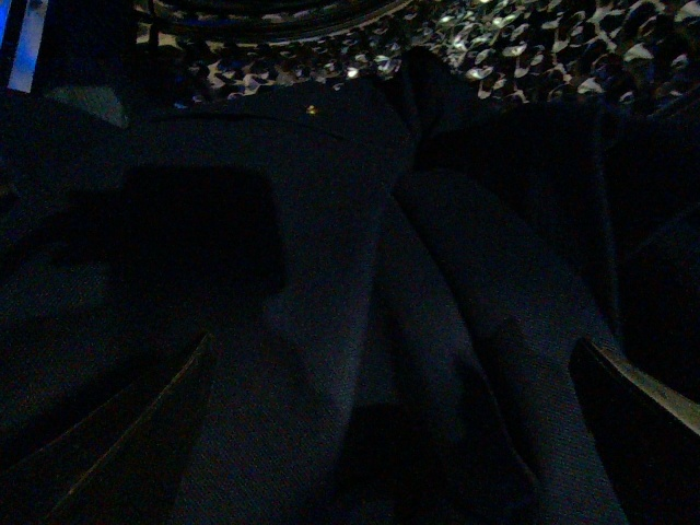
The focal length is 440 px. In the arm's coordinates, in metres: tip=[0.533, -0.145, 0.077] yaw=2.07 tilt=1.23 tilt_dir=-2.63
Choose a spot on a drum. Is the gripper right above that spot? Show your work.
Drum: at (492, 43)
Spot straight below the gripper: (387, 395)
Offset right in the picture ≈ 0.113 m
Offset up in the picture ≈ 0.349 m
Picture right, in the arm's axes = (cos(yaw), sin(yaw)) = (cos(2.07), sin(2.07)) = (-0.479, 0.878)
Picture up, in the arm's axes = (-sin(yaw), cos(yaw)) = (-0.878, -0.479)
Move = offset right × picture right + offset up × picture up = 0.113 × (-0.479, 0.878) + 0.349 × (-0.878, -0.479) = (-0.361, -0.068) m
New position = tip + move = (0.533, -0.145) + (-0.361, -0.068) = (0.172, -0.213) m
Length of the move = √((-0.361)² + (-0.068)²) = 0.367 m
Lined up (within 0.02 m)? 0.367 ≥ 0.02, so no
